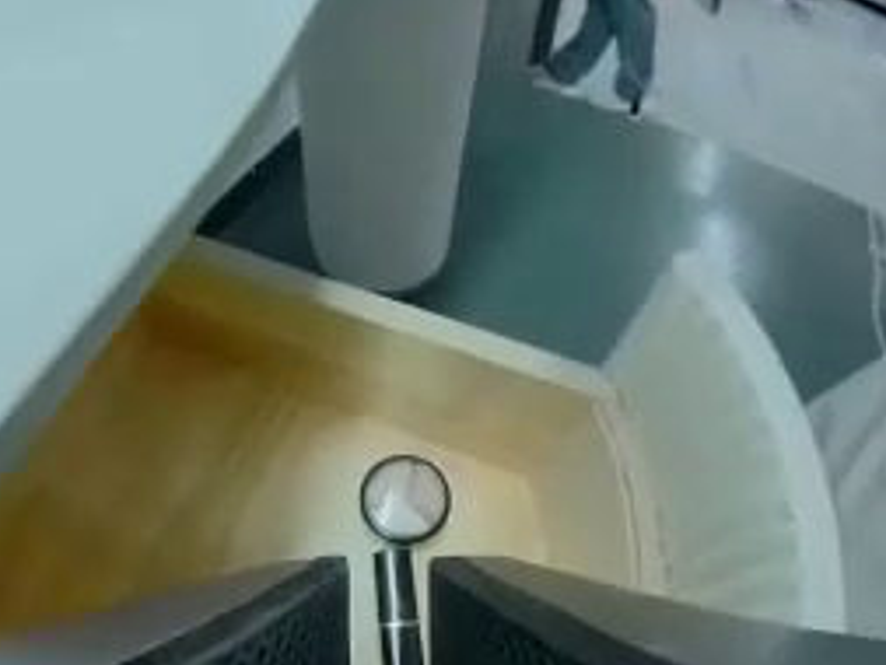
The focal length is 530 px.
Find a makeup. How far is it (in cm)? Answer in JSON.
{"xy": [407, 505], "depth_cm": 27.2}
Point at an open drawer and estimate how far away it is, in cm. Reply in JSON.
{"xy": [166, 463], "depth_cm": 28.9}
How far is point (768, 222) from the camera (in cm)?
123.8
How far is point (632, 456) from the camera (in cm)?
20.2
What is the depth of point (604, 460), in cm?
21.2
